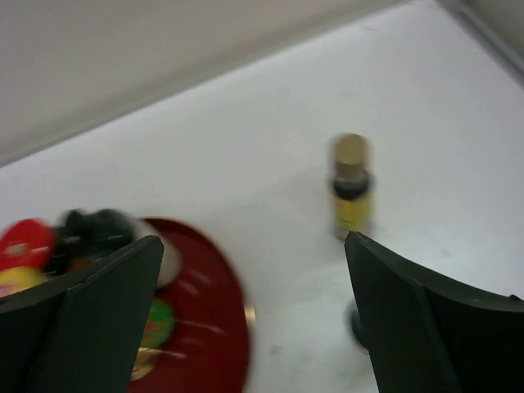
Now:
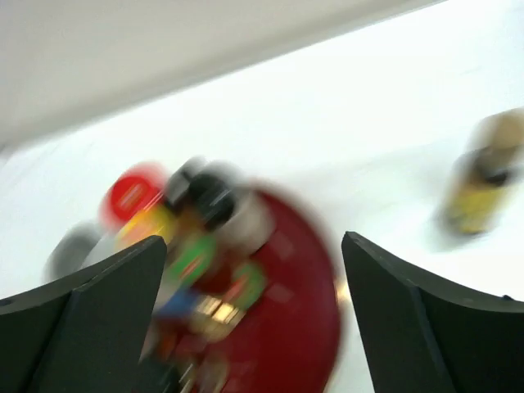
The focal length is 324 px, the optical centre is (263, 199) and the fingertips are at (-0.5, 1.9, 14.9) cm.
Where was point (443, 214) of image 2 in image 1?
[333, 225]
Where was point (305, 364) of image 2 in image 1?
out of view
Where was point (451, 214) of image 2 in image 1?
[337, 224]
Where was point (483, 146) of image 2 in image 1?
[334, 165]
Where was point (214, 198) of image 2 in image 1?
[112, 236]
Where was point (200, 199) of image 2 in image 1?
[96, 237]
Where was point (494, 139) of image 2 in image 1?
[337, 158]
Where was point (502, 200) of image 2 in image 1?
[374, 206]
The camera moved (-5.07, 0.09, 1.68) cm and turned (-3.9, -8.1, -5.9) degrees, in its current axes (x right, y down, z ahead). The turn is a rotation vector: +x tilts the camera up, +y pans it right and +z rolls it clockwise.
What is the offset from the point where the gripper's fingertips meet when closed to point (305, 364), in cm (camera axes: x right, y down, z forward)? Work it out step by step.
In image 1: out of view, so can't triangulate
Depth by eye ≈ 31.5 cm
Right of the camera ≈ 4.2 cm
Down from the camera ≈ 16.3 cm
Offset = (right, down, depth) - fingertips = (4.2, 16.3, 31.5) - (-0.5, 1.9, 14.9) = (4.7, 14.4, 16.6) cm
Between the fingers? no
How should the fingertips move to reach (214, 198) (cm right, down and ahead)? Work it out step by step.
In image 1: (112, 236)
Lens distortion: small
With the camera's turn undone = (112, 236) rotated by (3.9, 8.1, 5.9) degrees = (163, 200)
Shift in x = 163 - 214 = -51 px
Pixels from centre = 163 - 263 = -100 px
Depth = (focal length × move right - pixels from centre × move ahead) / shift = (324 × (-5.07) - (-100) × 1.68) / (-51) = (-1642.68 - (-168)) / (-51) = -1474.68 / (-51) = 28.9 cm
Right of the camera = (x - centre x) × depth / focal length = (214 - 263) × 28.9 / 324 = -4.4 cm
Down from the camera = (y - centre y) × depth / focal length = (198 - 199) × 28.9 / 324 = -0.1 cm
Offset = (right, down, depth) - fingertips = (-4.4, -0.1, 28.9) - (-0.5, 1.9, 14.9) = (-3.9, -2.0, 14.0) cm
Between the fingers? no
